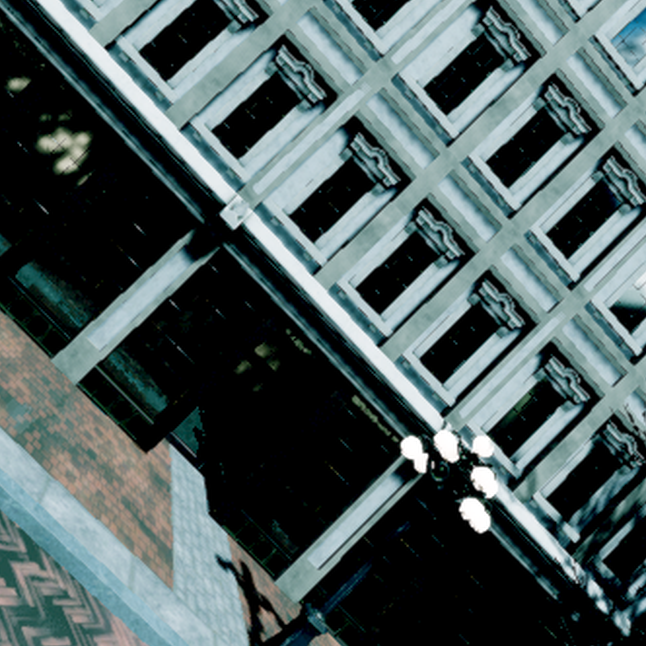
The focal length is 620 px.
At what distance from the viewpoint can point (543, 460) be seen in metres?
11.4

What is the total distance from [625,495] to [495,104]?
7.10m

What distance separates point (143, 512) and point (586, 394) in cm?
761

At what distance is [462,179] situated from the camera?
1017 centimetres

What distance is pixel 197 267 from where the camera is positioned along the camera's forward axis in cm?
937

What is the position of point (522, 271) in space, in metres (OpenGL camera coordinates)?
(3.25, 0.94, -10.77)

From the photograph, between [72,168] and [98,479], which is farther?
[72,168]

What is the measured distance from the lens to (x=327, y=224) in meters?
9.91

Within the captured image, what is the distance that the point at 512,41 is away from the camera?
10.0 metres

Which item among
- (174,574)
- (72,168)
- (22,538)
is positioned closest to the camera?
(22,538)

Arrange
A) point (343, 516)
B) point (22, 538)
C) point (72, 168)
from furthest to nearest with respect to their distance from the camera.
point (343, 516) > point (72, 168) > point (22, 538)

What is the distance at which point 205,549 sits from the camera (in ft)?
29.2

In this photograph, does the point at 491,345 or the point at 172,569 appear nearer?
the point at 172,569

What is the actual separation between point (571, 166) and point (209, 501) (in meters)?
8.14

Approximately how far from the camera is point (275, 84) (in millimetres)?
9291

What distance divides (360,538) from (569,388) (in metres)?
4.34

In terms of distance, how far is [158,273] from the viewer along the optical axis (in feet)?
30.5

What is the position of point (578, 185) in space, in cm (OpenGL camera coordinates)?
(428, 240, -1090)

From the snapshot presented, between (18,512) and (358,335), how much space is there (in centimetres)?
572

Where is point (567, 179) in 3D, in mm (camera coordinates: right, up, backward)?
(3987, 2439, -10610)

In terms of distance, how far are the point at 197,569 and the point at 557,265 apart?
745cm

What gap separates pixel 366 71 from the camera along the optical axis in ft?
31.0
